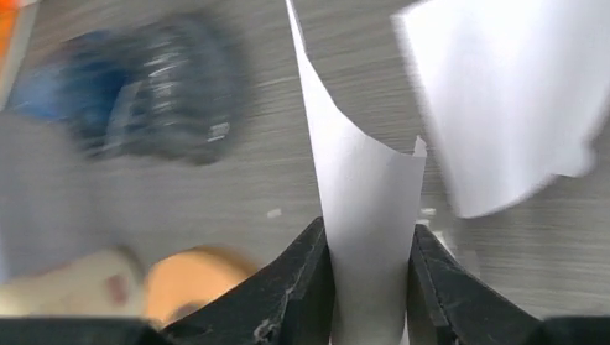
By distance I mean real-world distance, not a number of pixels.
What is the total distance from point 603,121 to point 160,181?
0.370 metres

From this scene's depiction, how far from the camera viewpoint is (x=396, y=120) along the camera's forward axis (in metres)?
0.303

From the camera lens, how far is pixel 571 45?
0.228 m

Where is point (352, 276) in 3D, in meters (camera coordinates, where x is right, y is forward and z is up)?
(0.011, 0.125, -0.024)

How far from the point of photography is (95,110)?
0.405m

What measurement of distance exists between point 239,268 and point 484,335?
0.136m

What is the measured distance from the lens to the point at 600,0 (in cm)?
21.6

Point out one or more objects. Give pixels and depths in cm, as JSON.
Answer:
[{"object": "white paper coffee filter", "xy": [358, 178], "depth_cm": 11.4}]

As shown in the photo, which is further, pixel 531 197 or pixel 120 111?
pixel 120 111

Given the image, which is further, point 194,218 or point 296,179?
point 194,218

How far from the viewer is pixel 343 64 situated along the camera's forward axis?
1.056 ft

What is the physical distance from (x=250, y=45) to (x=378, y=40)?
4.22 inches

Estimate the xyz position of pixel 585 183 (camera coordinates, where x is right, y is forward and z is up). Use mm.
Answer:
(132, 236, -5)

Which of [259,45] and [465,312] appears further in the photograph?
[259,45]

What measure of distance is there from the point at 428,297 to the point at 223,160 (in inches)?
13.53

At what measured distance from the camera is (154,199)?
0.501 meters

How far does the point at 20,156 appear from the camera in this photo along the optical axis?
68.9cm

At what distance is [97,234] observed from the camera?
0.594m
